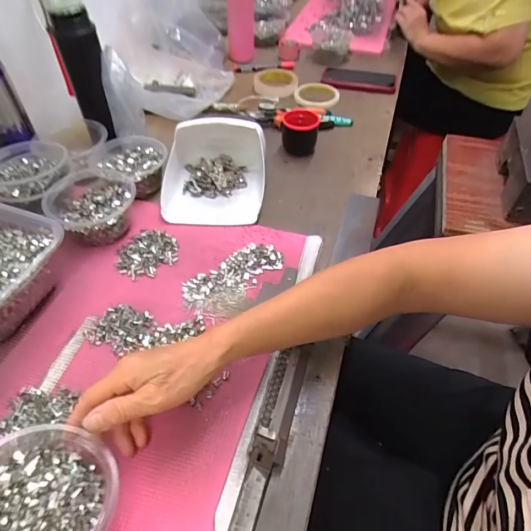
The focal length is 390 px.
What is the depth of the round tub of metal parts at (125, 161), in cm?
62.3
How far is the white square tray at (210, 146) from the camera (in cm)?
60.4
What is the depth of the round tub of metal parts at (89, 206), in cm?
55.1
